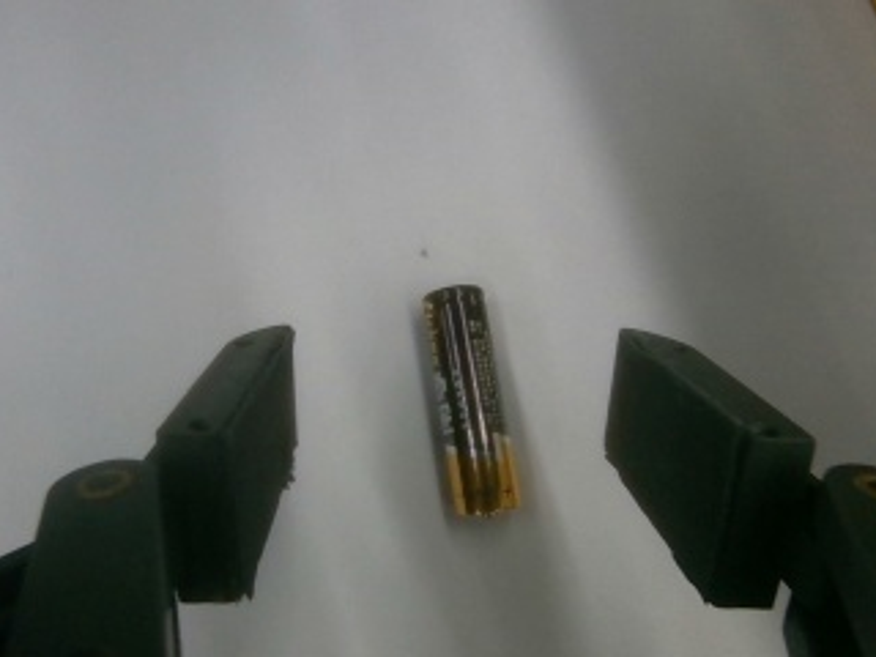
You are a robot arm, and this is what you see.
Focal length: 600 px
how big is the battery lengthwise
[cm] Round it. about 5 cm
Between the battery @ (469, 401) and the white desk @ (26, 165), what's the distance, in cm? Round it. about 12 cm
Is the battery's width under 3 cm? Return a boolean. true
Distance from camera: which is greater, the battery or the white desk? the white desk
